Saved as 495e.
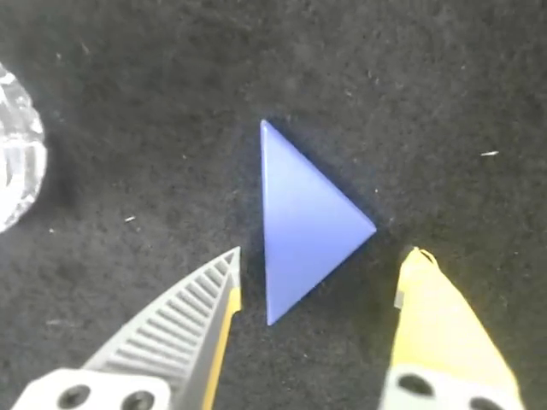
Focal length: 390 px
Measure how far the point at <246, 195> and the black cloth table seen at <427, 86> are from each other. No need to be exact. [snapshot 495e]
Somewhere around 63mm.
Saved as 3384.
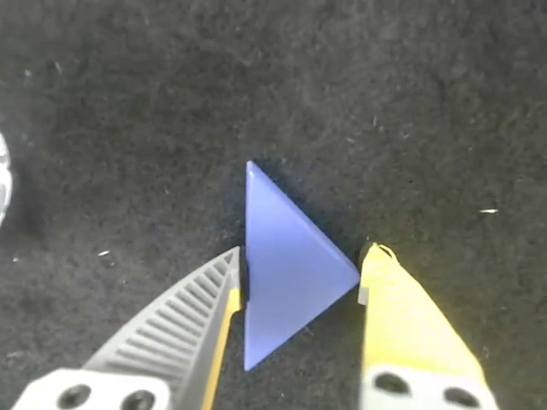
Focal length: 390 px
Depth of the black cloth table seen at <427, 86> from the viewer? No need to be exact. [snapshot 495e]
Somewhere near 114mm.
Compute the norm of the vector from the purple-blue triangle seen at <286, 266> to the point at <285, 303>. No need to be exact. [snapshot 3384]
The distance is about 13mm.
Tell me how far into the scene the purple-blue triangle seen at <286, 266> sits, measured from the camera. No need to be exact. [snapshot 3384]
Roughly 111mm.
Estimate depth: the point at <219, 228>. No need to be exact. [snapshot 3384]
I'd estimate 114mm.
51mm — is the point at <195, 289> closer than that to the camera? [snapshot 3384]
No
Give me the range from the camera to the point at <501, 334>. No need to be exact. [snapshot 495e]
137mm.
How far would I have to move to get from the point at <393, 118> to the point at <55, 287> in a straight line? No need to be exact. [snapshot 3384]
My estimate is 111mm.
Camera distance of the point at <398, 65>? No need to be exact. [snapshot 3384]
Looks like 99mm.
